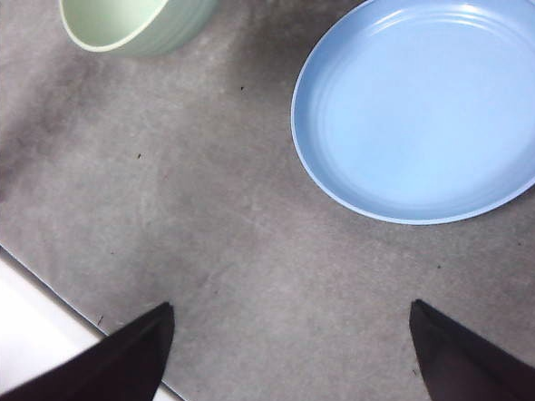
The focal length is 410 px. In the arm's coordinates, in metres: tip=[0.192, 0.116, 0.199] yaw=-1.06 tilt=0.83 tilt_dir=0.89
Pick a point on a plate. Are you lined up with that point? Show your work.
Plate: at (434, 109)
Going straight down, the gripper lands at: (390, 353)
Gap right in the image ≈ 0.050 m
Gap up in the image ≈ 0.175 m
Image right, in the arm's axes = (cos(yaw), sin(yaw)) = (cos(-1.06), sin(-1.06)) = (0.489, -0.872)
Image up, in the arm's axes = (-sin(yaw), cos(yaw)) = (0.872, 0.489)
Move = gap right * image right + gap up * image up = 0.050 * (0.489, -0.872) + 0.175 * (0.872, 0.489) = (0.177, 0.042) m
Goal = tip + move = (0.192, 0.116) + (0.177, 0.042) = (0.369, 0.158) m
Distance to move = sqrt(0.177^2 + 0.042^2) = 0.182 m
Lined up (within 0.02 m)? 0.182 >= 0.02, so no
